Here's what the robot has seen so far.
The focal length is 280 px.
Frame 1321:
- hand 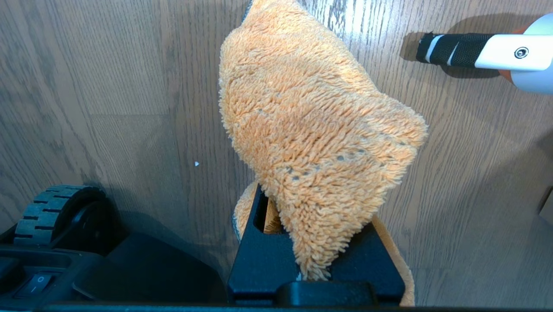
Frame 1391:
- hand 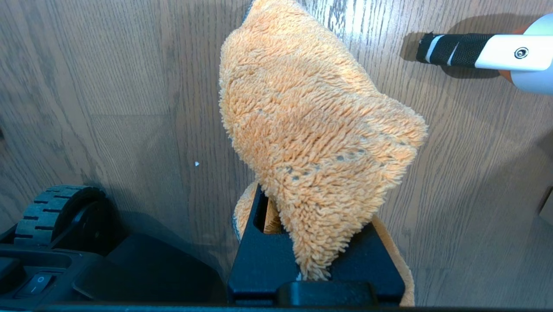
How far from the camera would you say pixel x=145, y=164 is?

approx. 17.9 inches

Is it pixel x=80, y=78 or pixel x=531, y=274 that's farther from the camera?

pixel x=531, y=274

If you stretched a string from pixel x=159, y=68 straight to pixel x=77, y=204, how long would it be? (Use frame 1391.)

approx. 9.3 inches

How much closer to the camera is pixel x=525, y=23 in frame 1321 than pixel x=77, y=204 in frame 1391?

2.2 inches

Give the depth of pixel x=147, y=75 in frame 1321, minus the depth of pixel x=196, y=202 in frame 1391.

-3.3 inches

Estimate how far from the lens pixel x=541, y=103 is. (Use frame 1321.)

approx. 15.7 inches

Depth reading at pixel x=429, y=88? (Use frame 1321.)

approx. 15.5 inches

